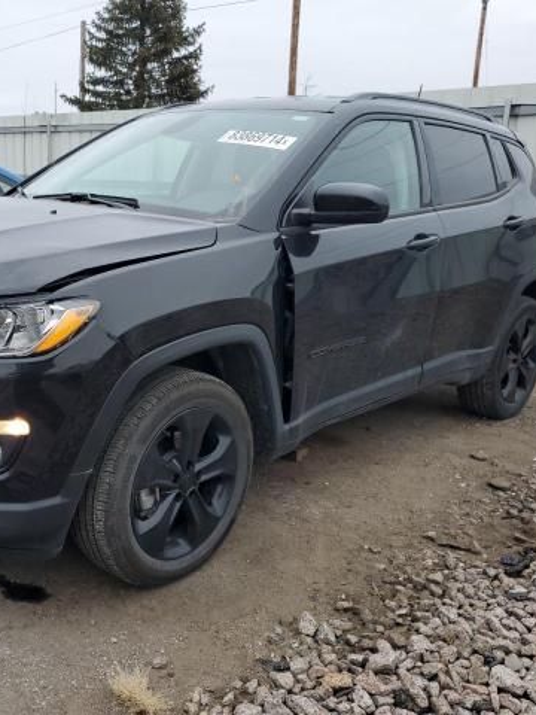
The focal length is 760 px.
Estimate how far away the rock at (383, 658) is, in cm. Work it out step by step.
Endpoints: (388, 641), (373, 672)
Physical span ≈ 10.8 cm
Span in the image = sqrt((388 - 373)^2 + (672 - 641)^2) = 34 px
Depth = focal length * physical span / span in the image = 760 * 10.8 / 34 = 241.4 cm
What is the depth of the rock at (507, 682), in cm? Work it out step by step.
Endpoints: (489, 672), (525, 687)
Physical span ≈ 11.7 cm
Span in the image = sqrt((525 - 489)^2 + (687 - 672)^2) = 39 px
Depth = focal length * physical span / span in the image = 760 * 11.7 / 39 = 228.0 cm
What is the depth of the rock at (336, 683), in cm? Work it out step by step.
Endpoints: (322, 683), (352, 679)
Physical span ≈ 9.2 cm
Span in the image = sqrt((352 - 322)^2 + (683 - 679)^2) = 30 px
Depth = focal length * physical span / span in the image = 760 * 9.2 / 30 = 233.1 cm
